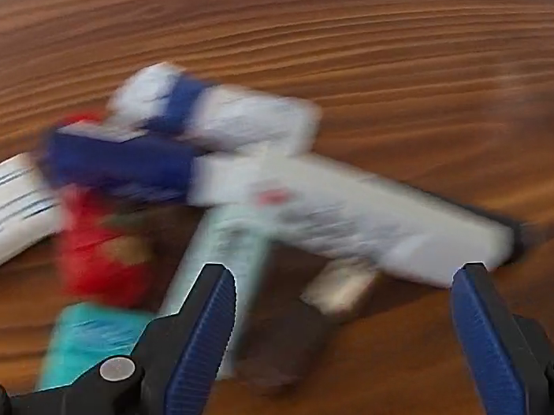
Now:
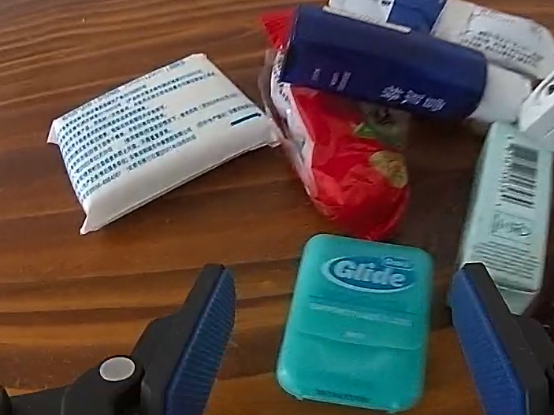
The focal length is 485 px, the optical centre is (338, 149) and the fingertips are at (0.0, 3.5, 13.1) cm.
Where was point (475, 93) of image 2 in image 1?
[191, 183]
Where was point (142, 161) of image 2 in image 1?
out of view
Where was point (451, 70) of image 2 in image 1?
[170, 166]
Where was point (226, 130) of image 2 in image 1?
[25, 221]
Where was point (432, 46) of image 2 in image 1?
[154, 147]
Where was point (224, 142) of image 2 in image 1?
[23, 232]
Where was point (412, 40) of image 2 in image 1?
[138, 144]
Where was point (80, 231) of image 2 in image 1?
out of view
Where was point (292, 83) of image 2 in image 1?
[61, 183]
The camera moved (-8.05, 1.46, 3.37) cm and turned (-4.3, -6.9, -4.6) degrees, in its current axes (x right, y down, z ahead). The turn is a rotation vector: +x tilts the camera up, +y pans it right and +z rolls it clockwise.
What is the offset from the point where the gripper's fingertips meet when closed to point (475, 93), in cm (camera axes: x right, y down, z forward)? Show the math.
In image 1: (191, 183)
Lens distortion: small
With the camera's turn undone = (191, 183) rotated by (4.3, 6.9, 4.6) degrees = (252, 137)
Parallax in x = 252 - 475 = -223 px
Pixels from centre = 252 - 338 = -86 px
Depth = (focal length * move right - pixels from centre * move ahead) / parallax = (485 * (-8.05) - (-86) * 3.37) / (-223) = (-3904.25 - (-289.82)) / (-223) = -3614.43 / (-223) = 16.2 cm
Right of the camera: about 4.7 cm
Down from the camera: about -2.0 cm
From the fingertips = (right, down, depth) - fingertips = (4.7, -2.0, 16.2) - (0.0, 3.5, 13.1) = (4.7, -5.5, 3.1) cm
Would closing now pinch that exact spot? no
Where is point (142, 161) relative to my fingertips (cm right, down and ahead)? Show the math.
In image 1: out of view, so can't triangulate
Depth by eye: about 15.6 cm
Right of the camera: about -6.7 cm
Down from the camera: about 0.4 cm
From the fingertips = (right, down, depth) - fingertips = (-6.7, 0.4, 15.6) - (0.0, 3.5, 13.1) = (-6.7, -3.1, 2.5) cm
Would closing now pinch that exact spot? no
